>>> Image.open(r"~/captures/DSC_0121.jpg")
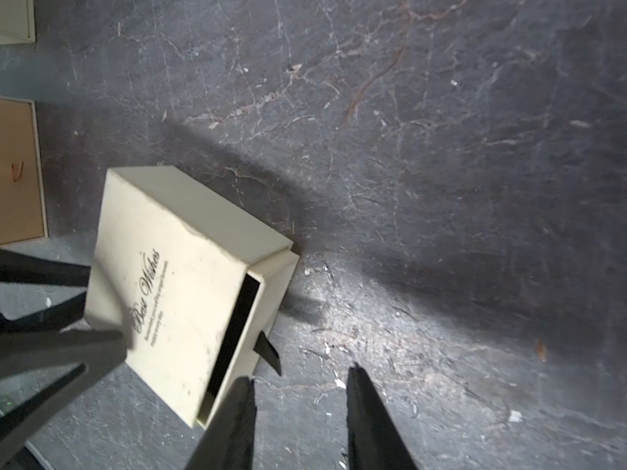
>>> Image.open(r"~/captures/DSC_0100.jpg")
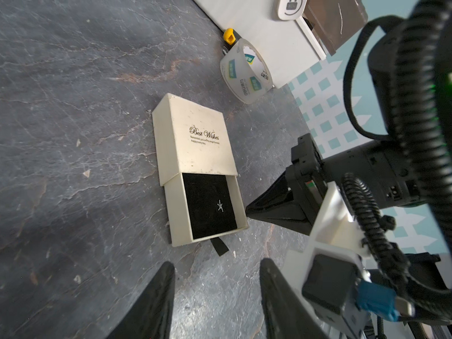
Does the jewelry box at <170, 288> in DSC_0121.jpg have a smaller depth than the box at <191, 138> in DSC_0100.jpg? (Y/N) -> Y
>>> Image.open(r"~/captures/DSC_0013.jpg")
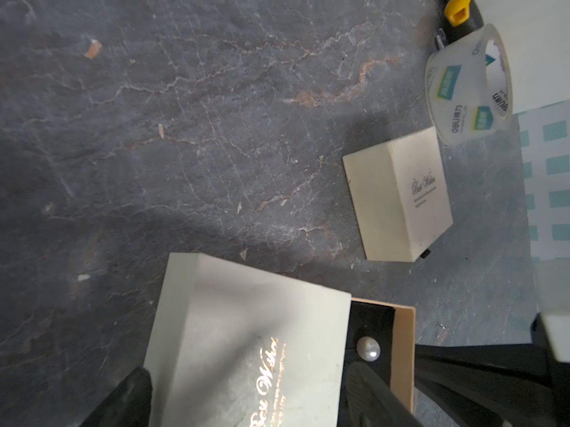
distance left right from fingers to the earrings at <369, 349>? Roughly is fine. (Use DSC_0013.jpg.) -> Right 8 centimeters
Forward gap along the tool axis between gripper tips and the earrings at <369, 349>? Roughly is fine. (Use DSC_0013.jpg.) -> 5 centimeters
